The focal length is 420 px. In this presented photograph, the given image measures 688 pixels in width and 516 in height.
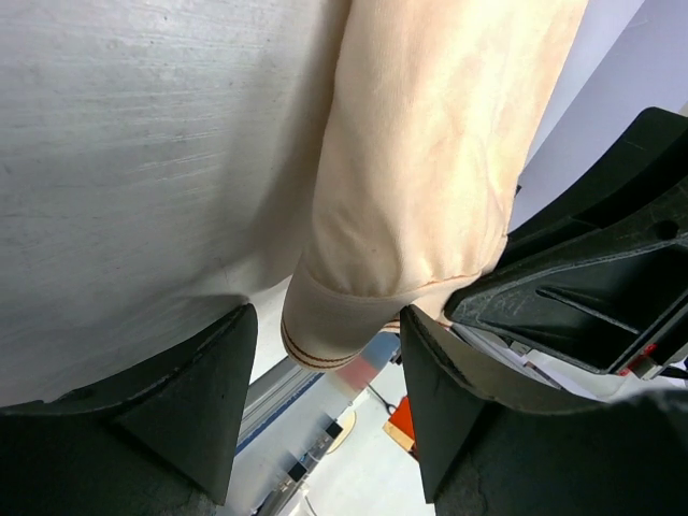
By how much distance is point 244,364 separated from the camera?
0.135 m

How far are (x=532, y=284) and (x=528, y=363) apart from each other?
0.352 m

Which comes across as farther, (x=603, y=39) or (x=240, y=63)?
(x=603, y=39)

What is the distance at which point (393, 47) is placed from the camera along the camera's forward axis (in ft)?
0.285

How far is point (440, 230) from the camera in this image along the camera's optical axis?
12.1cm

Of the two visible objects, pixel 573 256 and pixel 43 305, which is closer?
pixel 43 305

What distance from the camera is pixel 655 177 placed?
0.550ft

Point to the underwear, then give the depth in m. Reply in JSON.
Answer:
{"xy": [420, 194], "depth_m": 0.110}

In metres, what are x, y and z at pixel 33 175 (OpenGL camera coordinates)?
(-0.044, 0.013, -0.060)

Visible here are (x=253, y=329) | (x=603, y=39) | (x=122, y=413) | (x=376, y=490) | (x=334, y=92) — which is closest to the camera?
(x=122, y=413)

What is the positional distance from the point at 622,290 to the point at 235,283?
0.504 ft

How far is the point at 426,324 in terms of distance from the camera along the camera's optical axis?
4.75 inches

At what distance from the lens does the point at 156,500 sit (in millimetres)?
73

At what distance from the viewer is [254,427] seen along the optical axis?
0.289 meters

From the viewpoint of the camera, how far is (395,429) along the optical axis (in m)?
2.714

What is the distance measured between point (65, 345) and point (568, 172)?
0.776 m

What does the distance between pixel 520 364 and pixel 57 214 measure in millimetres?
493

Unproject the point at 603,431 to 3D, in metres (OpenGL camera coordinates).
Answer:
(0.025, -0.016, -0.040)
